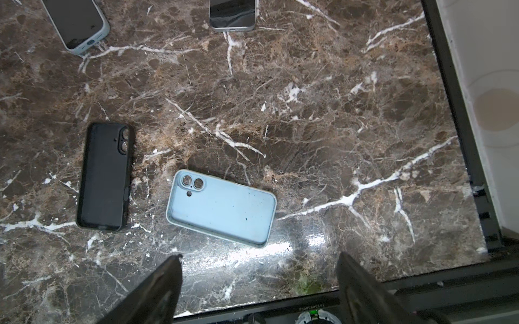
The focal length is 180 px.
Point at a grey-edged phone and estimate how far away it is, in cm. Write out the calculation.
Position in the image: (231, 14)
Opposite edges: (209, 15), (255, 15)
Apparent size = 255 - 209 = 46 px
Actual size ≈ 7.0 cm
Distance from the camera = focal length · actual size / apparent size = 180 · 7.0 / 46 = 27.4 cm
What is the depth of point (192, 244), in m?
0.261
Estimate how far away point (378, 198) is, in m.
0.249
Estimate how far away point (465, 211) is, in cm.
24.2
